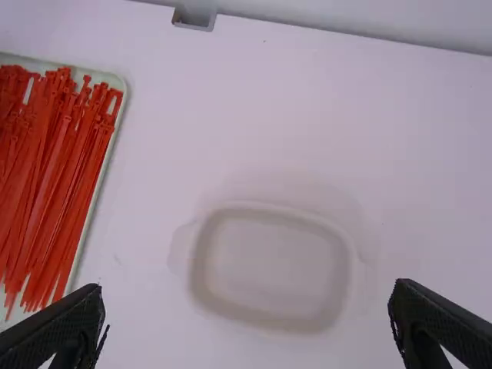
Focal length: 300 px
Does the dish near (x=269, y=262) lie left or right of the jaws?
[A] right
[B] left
A
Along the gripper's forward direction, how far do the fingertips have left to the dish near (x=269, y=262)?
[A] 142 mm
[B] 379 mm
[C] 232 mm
C
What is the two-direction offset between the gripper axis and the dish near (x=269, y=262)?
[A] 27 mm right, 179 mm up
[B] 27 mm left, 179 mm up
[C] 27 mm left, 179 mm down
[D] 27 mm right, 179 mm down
D
